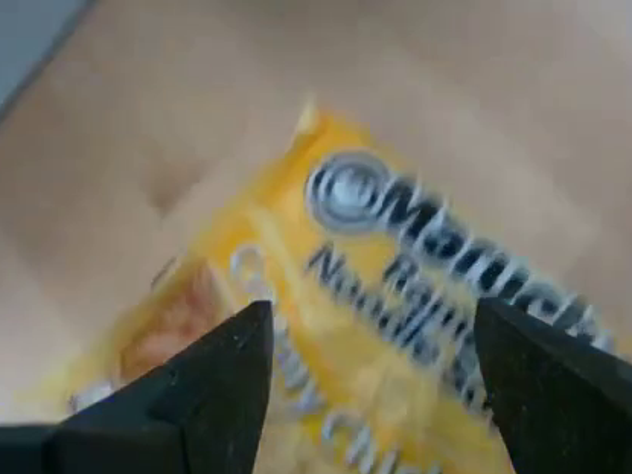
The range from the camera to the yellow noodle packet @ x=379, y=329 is 14.0 centimeters.
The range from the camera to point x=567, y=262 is 13.3 centimeters.
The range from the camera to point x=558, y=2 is 14.6 centimeters.
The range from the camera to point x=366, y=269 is 14.4 centimeters.
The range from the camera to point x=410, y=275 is 14.1 centimeters.
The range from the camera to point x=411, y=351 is 13.7 centimeters.
